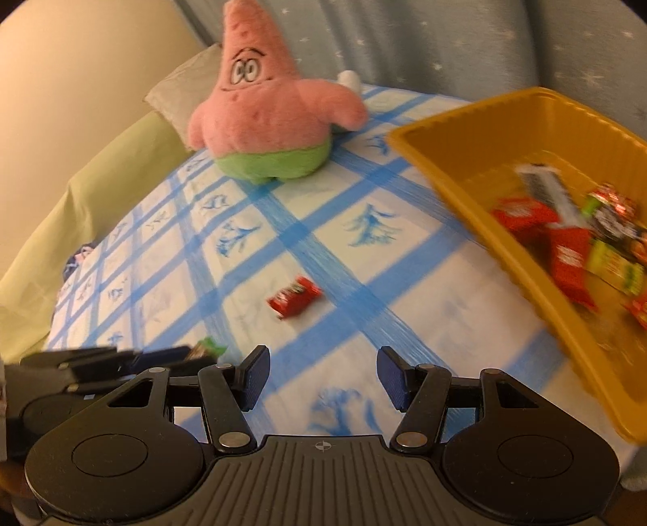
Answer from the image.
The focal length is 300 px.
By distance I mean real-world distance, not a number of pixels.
spatial distance the point at column 94, row 209 to the point at column 442, row 291: 1517 mm.
depth to the point at column 455, row 123: 225 mm.
the point at column 94, row 209 range from camera: 1109 mm.
spatial distance the point at column 149, row 95 to the point at column 455, row 123: 1416 mm.
the point at column 474, row 385-to-point at column 326, row 285 depth gap: 164 mm.
est. distance the point at column 326, row 285 to the point at column 409, row 134: 146 mm.
